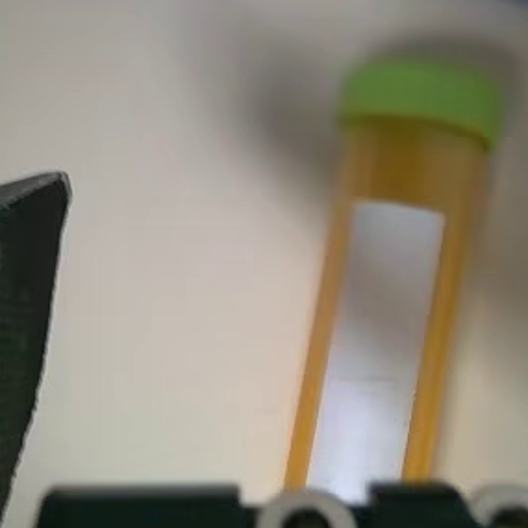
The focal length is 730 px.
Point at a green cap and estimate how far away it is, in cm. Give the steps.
Location: (454, 97)
Opposite edges: (344, 84), (503, 110)
Span in pixels = √((503 - 344)² + (110 - 84)²) = 161 px
Actual span ≈ 3.1 cm
Distance = focal length · actual span / span in pixels = 730 · 3.1 / 161 = 14.1 cm
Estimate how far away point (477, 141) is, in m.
0.139
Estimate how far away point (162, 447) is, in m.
0.158
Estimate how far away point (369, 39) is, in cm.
16.7
